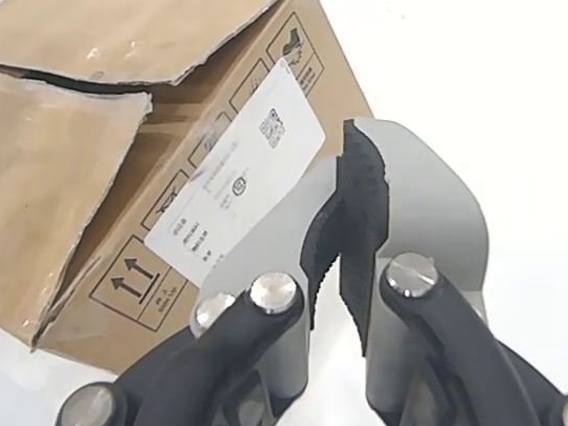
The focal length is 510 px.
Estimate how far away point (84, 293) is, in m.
0.222
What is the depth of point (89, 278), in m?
0.222
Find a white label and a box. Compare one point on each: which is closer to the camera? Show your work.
White label: at (263, 154), depth ≈ 29.8 cm
Box: at (122, 96), depth ≈ 25.8 cm
Comparison: 25.8 < 29.8
Answer: box
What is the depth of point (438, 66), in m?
0.444
